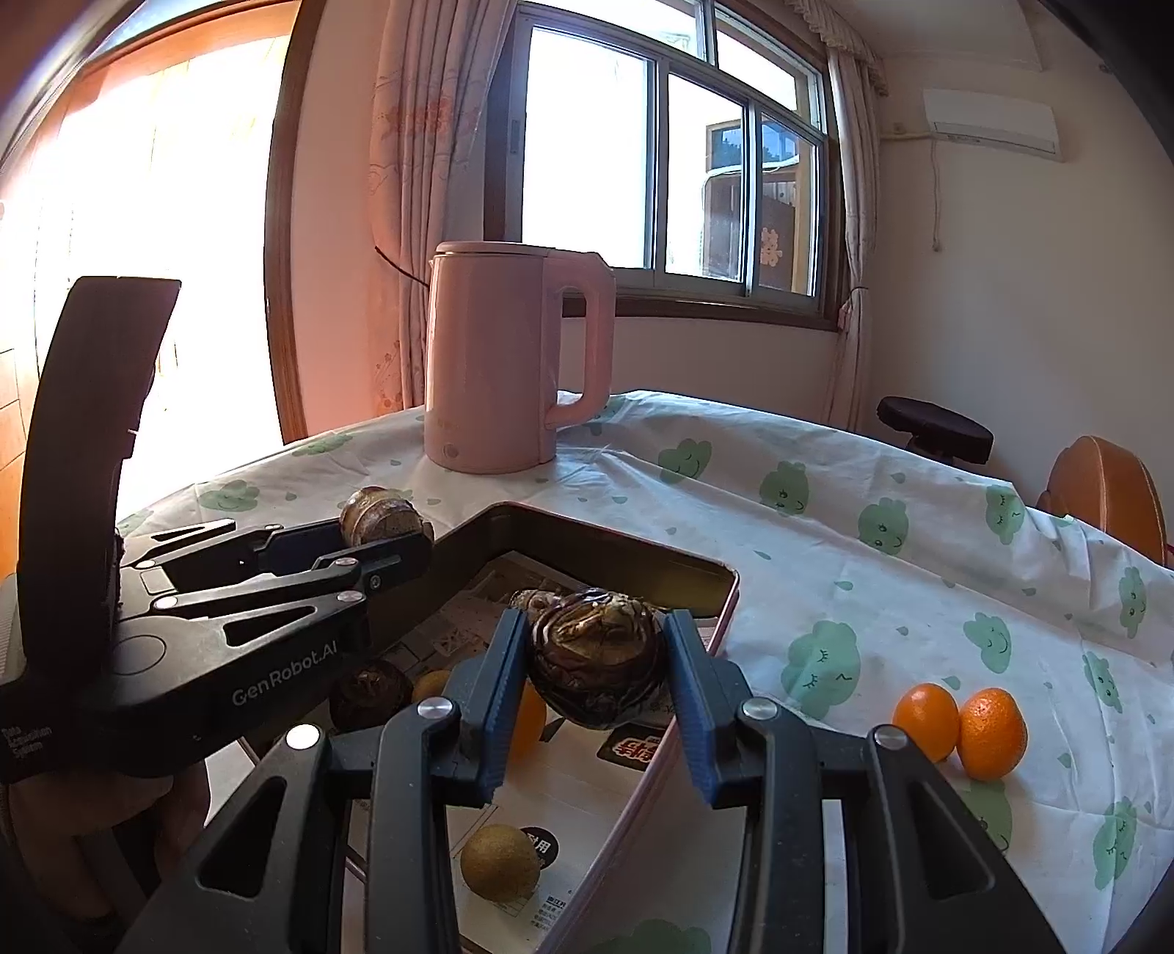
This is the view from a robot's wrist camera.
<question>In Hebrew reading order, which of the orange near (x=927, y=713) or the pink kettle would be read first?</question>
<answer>the orange</answer>
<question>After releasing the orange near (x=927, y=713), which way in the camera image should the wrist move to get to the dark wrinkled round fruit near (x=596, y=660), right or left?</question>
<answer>left</answer>
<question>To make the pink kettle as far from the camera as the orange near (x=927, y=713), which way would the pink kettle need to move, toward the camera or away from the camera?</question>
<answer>toward the camera</answer>
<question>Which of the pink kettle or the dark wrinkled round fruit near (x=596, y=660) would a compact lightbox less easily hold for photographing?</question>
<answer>the pink kettle</answer>
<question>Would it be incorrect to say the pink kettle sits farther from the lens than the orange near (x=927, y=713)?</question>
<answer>no</answer>
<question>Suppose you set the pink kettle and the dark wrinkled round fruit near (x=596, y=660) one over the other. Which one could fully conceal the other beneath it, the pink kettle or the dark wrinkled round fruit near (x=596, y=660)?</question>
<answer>the pink kettle</answer>
